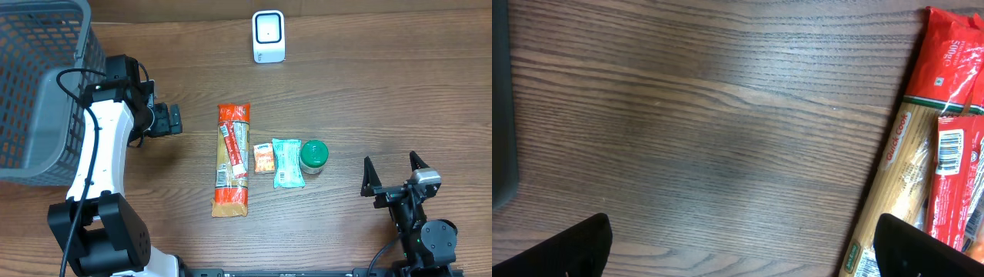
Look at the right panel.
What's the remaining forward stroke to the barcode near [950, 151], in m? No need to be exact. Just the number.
0.08

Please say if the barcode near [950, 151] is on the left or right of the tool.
right

